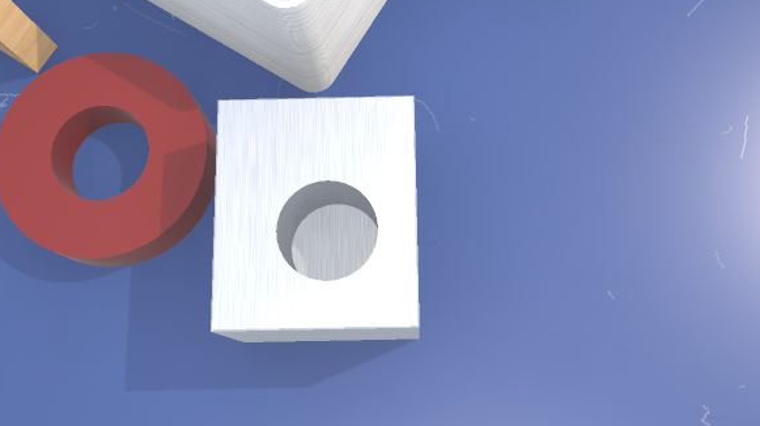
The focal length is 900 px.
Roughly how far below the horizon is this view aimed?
78 deg
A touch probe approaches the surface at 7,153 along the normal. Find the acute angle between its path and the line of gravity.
0 deg
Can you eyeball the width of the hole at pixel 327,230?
0.029 m
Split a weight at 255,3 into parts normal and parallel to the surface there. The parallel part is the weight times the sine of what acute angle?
89 deg
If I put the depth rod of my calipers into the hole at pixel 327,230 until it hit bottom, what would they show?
0.033 m
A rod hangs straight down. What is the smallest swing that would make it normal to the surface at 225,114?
2 deg
